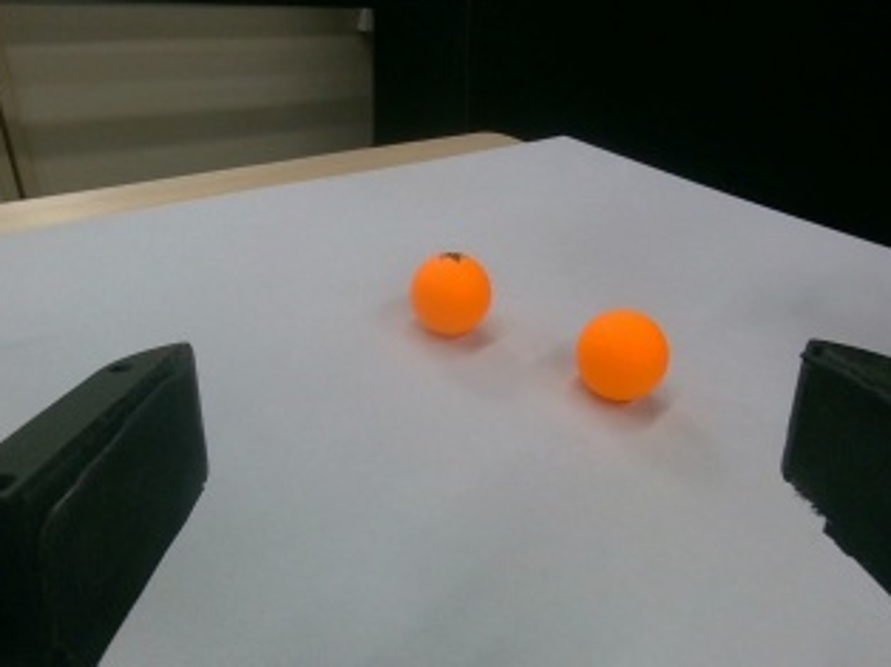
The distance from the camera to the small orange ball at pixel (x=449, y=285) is 28.8 cm.
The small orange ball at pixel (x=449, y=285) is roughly 3.8 cm across.
